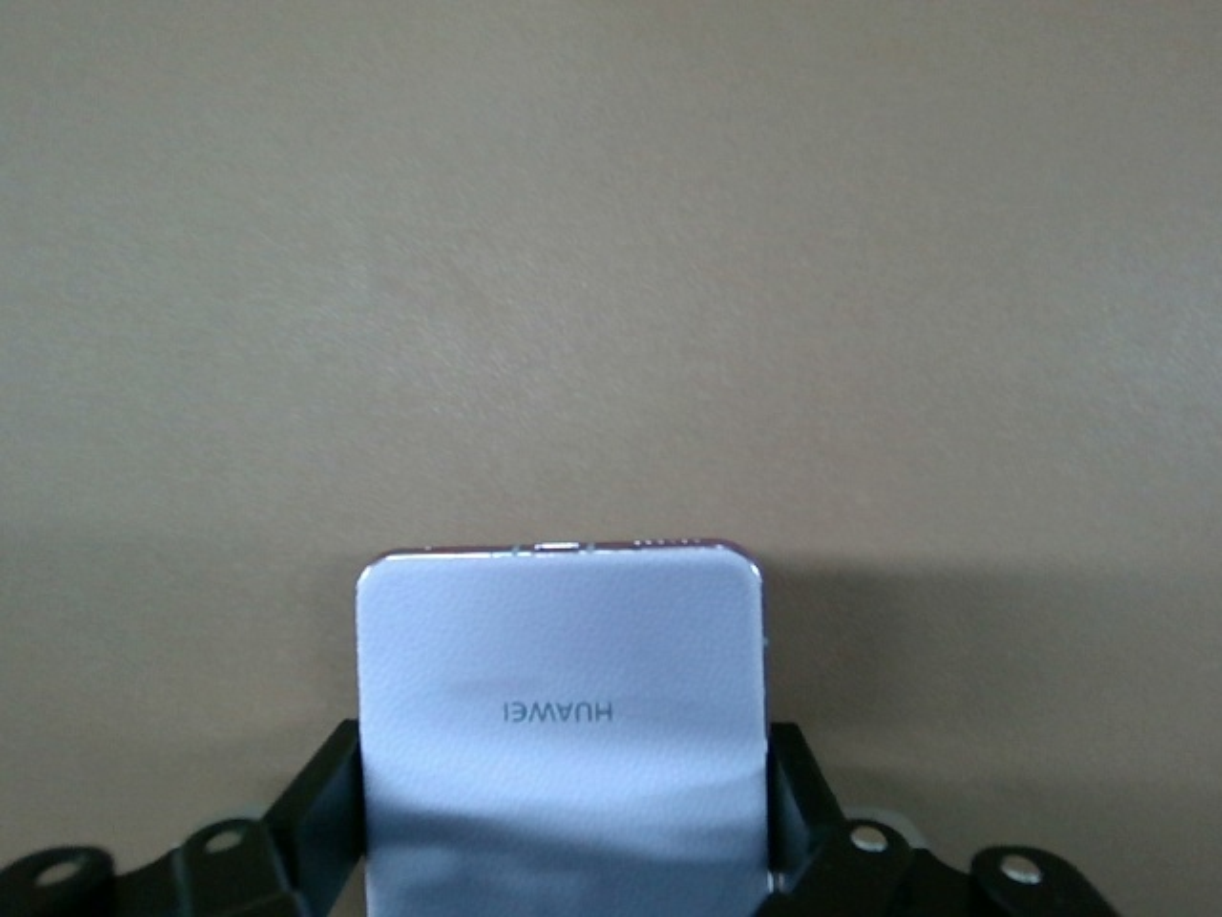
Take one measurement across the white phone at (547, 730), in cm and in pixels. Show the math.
True size ≈ 7.1 cm
Opposite edges: (361, 733), (765, 728)
Size in pixels = sqrt((765 - 361)^2 + (733 - 728)^2) = 404 px
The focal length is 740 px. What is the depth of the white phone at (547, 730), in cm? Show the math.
Distance = focal length * true size / size in pixels = 740 * 7.1 / 404 = 13.0 cm
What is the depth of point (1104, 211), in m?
0.146
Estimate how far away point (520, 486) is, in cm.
15.0
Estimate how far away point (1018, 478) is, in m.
0.146
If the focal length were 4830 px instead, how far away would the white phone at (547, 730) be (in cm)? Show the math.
Distance = focal length * true size / size in pixels = 4830 * 7.1 / 404 = 84.9 cm
